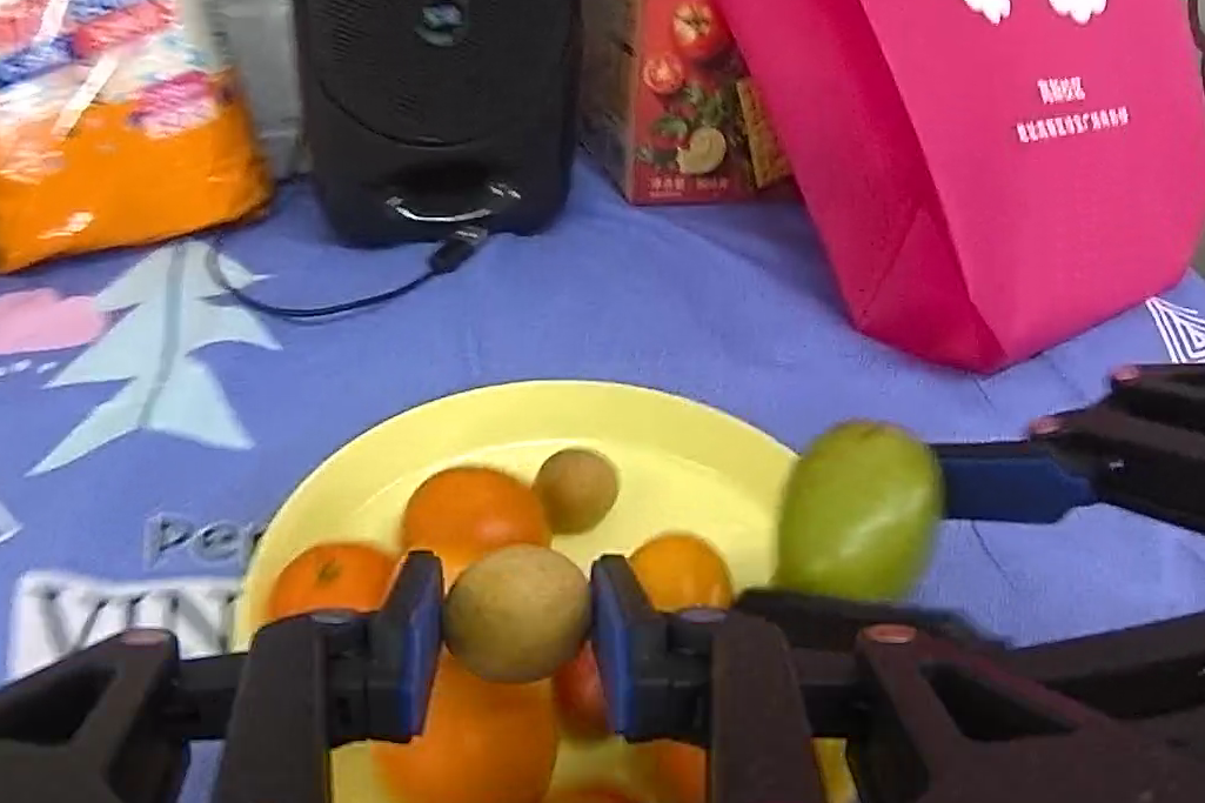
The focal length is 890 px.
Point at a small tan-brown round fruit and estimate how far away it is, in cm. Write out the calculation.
Pixel: (519, 603)
Endpoints: (466, 666), (570, 562)
Size in the image = sqrt((570 - 466)**2 + (666 - 562)**2) = 147 px
Actual size ~ 2.4 cm
Depth = focal length * actual size / size in the image = 890 * 2.4 / 147 = 14.5 cm
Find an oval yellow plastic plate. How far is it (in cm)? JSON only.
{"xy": [708, 476], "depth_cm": 30.5}
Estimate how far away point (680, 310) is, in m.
0.385
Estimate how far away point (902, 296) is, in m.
0.369
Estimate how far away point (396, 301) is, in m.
0.388
